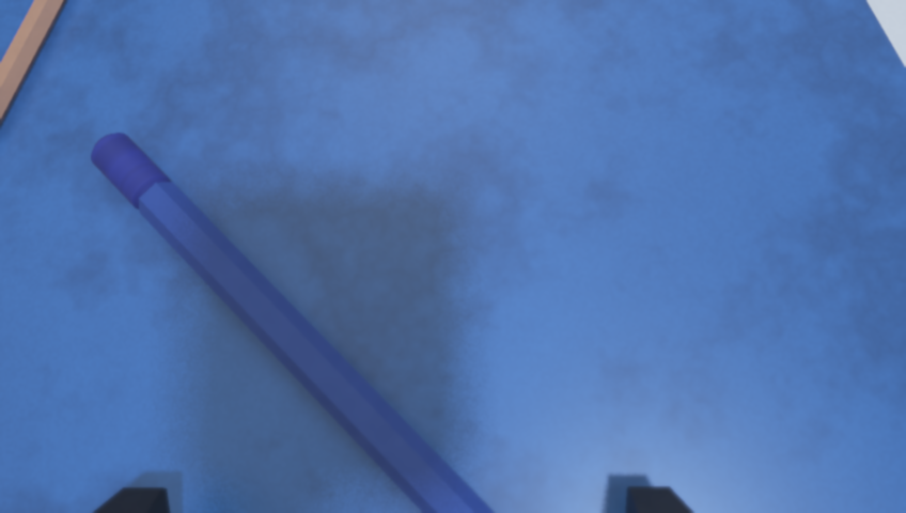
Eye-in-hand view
What's the lateral misalignment of the driver bit relative to the jaws? (in inches) Return JSON. Use signs: + is right.

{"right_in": -2.6}

Ignoring left-right and up-down, how far ahead of the fingers along the gripper's axis is the pencil? (in inches) Return JSON.

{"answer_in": 0.6}

How far are the pincers' tips from the surface at (859, 66)? (in inches) Return JSON.

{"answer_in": 3.9}

If the end effector should aim straight at the pencil, what in-plane move is needed? (in inches) Return JSON. Count right and down as positive.

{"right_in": -0.7, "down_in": -0.8}

In the left-right direction, how far is the surface at (555, 313) from the fingers? (in inches) Return JSON. Positive means right.

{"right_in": 0.9}

Teleop check — nudging the hand 3 inches forward, would it still be short of the driver bit? Return JSON.

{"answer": false}

what's the forward distance to the surface at (792, 241) from the fingertips along the gripper's axis
(in inches) Return JSON.

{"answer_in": 1.0}

